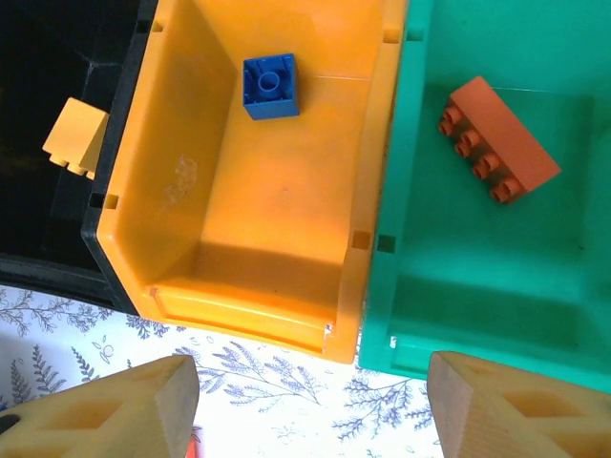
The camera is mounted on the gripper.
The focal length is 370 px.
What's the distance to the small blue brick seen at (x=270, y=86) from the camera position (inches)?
9.0 in
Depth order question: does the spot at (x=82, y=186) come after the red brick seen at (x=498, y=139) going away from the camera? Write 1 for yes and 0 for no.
1
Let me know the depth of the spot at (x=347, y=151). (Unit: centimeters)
23.1 cm
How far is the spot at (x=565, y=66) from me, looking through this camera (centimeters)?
18.9 cm
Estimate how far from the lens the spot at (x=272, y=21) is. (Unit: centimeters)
19.7 cm
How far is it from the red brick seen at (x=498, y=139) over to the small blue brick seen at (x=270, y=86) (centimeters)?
13.4 cm
